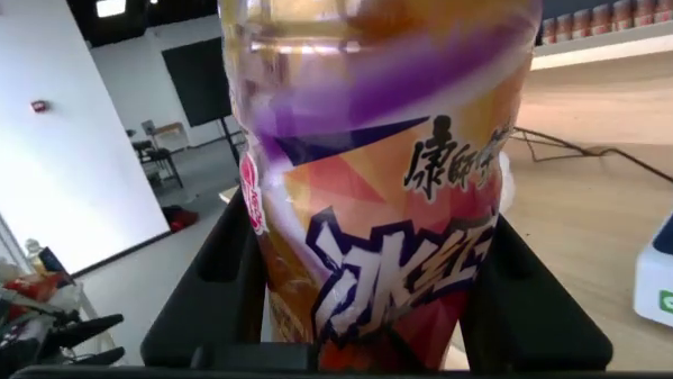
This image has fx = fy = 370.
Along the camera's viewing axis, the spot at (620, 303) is 31 cm out.
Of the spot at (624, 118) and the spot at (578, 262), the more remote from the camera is the spot at (624, 118).
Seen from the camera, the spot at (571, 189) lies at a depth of 50 cm.
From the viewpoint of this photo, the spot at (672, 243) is 27 cm away.
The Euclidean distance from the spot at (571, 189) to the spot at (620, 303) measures 23 cm.
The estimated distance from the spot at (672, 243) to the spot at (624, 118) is 39 cm.
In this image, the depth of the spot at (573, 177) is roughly 53 cm.
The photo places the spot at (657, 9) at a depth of 56 cm.
